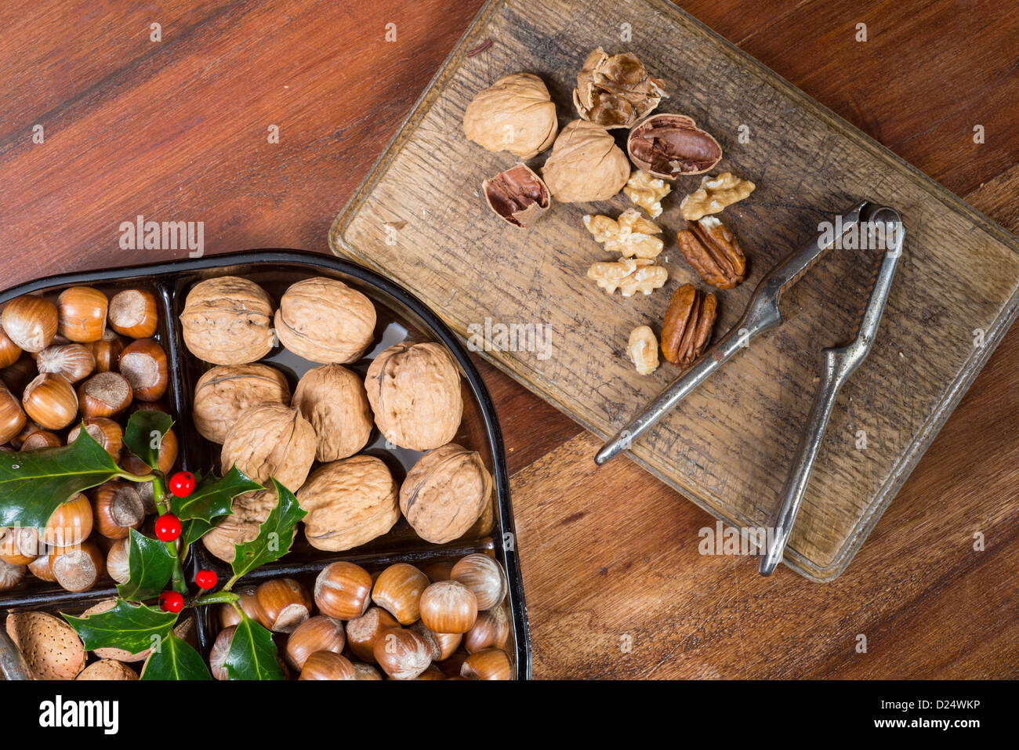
| camera depth of the walnut in shell at (416, 396) | 0.34 m |
| the pecan half at (687, 325) range from camera | 0.39 m |
| distance the walnut in shell at (416, 396) to the pecan half at (687, 325) | 0.13 m |
| camera depth of pixel (839, 184) | 0.40 m |
| pixel (816, 138) depth | 0.40 m |
| depth of pixel (601, 355) | 0.40 m |
| pixel (213, 279) depth value | 0.36 m |
